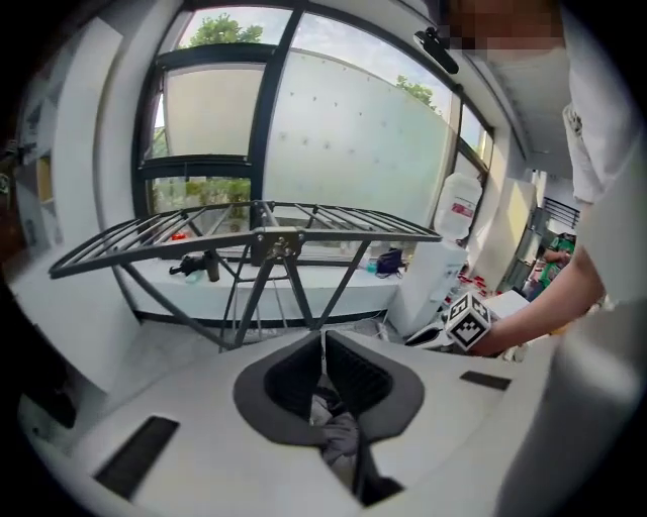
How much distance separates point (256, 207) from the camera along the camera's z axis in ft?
1.980

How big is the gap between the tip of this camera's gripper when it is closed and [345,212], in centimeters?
61.6

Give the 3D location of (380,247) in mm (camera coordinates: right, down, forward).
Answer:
(566, -101, 1463)

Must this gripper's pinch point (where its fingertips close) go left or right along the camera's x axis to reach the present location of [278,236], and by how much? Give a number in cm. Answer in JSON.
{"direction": "left", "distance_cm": 8.6}

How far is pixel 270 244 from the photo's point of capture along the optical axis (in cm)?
25.6

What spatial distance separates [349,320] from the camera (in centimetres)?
125.7

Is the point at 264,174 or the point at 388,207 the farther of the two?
the point at 388,207

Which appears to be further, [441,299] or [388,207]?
[388,207]

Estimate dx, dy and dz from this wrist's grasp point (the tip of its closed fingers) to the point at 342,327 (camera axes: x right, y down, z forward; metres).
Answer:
(0.147, 0.528, 1.092)

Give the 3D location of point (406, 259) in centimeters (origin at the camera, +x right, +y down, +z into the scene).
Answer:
(93.9, 1.1, 160.0)

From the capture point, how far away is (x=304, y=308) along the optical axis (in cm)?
36.7

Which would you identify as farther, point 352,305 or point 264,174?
point 352,305

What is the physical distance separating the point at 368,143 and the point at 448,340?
1277 millimetres

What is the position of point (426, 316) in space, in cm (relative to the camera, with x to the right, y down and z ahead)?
(87.1, 49.9, 111.2)

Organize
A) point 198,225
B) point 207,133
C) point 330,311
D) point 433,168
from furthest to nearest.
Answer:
point 433,168 → point 198,225 → point 207,133 → point 330,311

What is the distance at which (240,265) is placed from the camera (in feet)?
2.213

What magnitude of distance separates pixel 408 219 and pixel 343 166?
2.836 feet

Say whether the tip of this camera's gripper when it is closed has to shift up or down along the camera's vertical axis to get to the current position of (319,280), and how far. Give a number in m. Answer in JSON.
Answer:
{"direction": "down", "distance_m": 0.103}

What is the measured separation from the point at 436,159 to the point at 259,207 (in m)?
1.688

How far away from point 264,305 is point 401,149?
1.619 meters

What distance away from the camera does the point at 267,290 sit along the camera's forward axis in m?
0.893

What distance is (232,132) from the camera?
0.759 m

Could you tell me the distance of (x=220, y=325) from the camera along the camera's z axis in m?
0.934

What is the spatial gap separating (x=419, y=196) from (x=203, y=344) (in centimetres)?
218.2

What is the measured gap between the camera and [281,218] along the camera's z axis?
43.48 inches

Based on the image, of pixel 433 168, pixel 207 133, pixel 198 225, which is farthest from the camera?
pixel 433 168

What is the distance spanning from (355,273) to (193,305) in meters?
1.225
